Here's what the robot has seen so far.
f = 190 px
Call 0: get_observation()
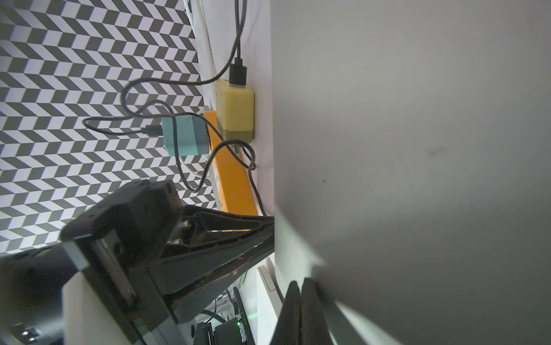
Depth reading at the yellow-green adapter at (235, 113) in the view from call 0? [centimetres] The camera is separated from the yellow-green adapter at (235, 113) in the view from call 0 by 15.9 centimeters.
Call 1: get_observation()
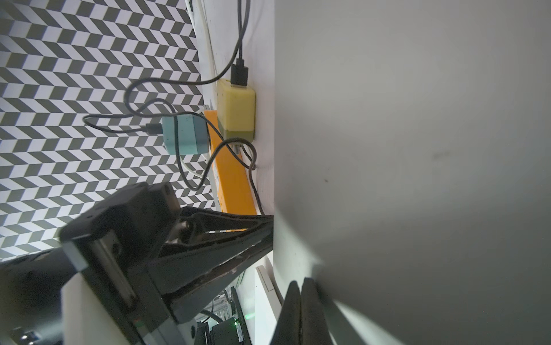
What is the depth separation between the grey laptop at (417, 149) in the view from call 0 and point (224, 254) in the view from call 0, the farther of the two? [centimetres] The distance from the camera to point (224, 254) in the view from call 0 exceeds that to the grey laptop at (417, 149) in the view from call 0 by 8.7 centimeters.
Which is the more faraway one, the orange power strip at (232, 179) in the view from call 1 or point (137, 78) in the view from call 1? Of the pair the orange power strip at (232, 179) in the view from call 1 and point (137, 78) in the view from call 1, the one farther out is point (137, 78) in the view from call 1.
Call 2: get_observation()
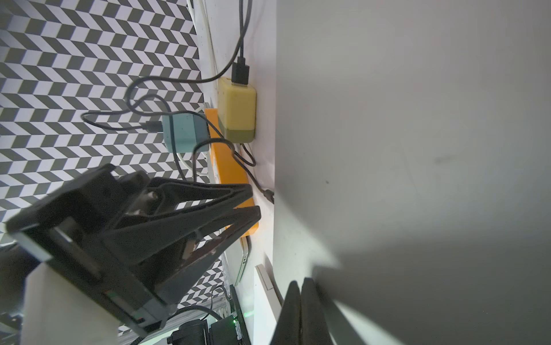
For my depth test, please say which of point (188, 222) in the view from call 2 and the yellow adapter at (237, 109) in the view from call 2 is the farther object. For point (188, 222) in the view from call 2 versus the yellow adapter at (237, 109) in the view from call 2, the deeper object is the yellow adapter at (237, 109) in the view from call 2.
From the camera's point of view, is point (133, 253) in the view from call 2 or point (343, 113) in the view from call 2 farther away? As for point (343, 113) in the view from call 2 and point (133, 253) in the view from call 2, the farther away is point (133, 253) in the view from call 2.
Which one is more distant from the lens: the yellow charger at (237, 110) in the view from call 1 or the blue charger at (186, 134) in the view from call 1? Out of the yellow charger at (237, 110) in the view from call 1 and the blue charger at (186, 134) in the view from call 1, the one further from the camera is the blue charger.
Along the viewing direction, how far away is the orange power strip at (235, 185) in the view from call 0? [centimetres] Measured from the camera, the orange power strip at (235, 185) in the view from call 0 is 21.7 centimeters away.
